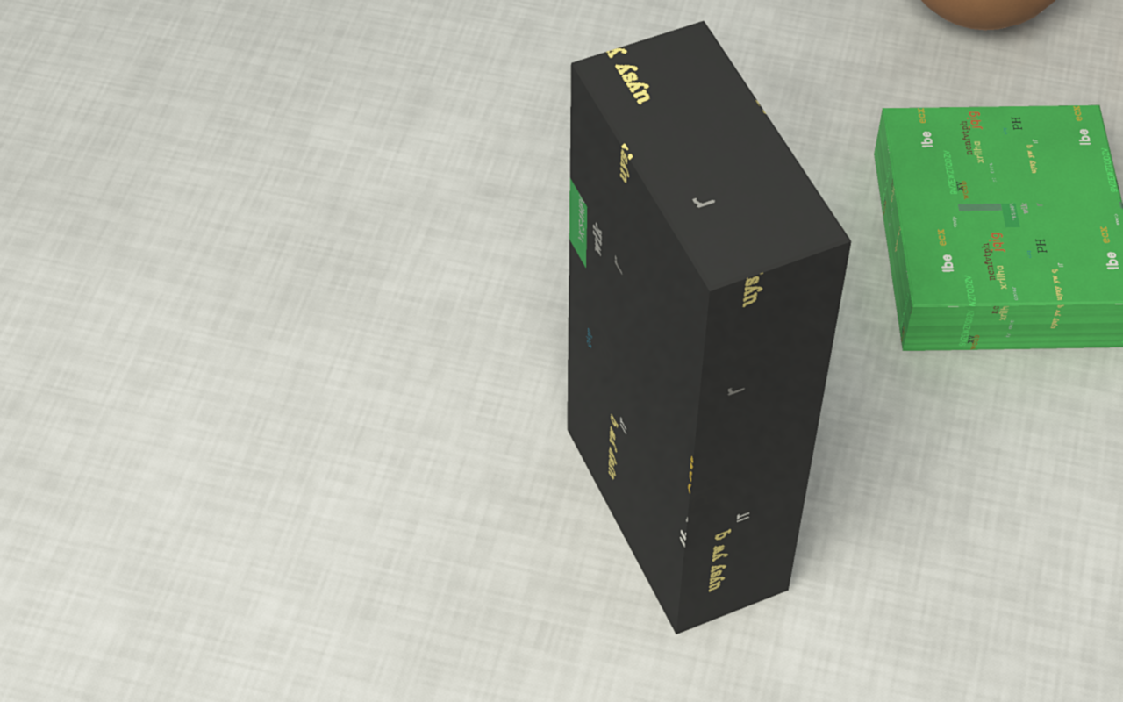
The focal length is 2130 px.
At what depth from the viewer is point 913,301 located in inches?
27.68

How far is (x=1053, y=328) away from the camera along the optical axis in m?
0.714

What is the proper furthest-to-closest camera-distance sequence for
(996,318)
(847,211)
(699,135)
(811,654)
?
(847,211) > (996,318) > (811,654) > (699,135)

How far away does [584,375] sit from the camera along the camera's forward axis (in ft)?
2.157

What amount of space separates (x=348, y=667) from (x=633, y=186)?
193 millimetres

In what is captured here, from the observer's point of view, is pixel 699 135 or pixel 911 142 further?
pixel 911 142

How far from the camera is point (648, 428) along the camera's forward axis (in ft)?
2.000

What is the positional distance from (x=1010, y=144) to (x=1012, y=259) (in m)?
0.052

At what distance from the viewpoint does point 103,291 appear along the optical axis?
0.737 metres

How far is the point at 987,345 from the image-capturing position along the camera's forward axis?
721 mm

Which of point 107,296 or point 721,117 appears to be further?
point 107,296

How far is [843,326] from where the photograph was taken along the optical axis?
72.9 cm

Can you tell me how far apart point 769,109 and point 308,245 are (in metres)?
0.178

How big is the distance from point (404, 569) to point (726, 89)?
0.202 metres

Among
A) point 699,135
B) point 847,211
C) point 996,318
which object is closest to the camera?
point 699,135

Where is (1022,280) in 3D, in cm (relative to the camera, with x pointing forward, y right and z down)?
(70.8, 15.3, -2.3)

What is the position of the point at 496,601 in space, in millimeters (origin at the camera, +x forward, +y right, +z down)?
(666, -20, 78)

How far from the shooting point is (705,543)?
61.9 centimetres

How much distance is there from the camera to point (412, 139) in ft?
2.556

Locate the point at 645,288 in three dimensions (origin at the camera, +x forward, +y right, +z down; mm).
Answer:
(567, 22, -17)

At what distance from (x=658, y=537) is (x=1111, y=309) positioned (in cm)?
18.1

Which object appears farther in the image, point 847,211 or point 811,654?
point 847,211

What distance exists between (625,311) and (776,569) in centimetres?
10.9
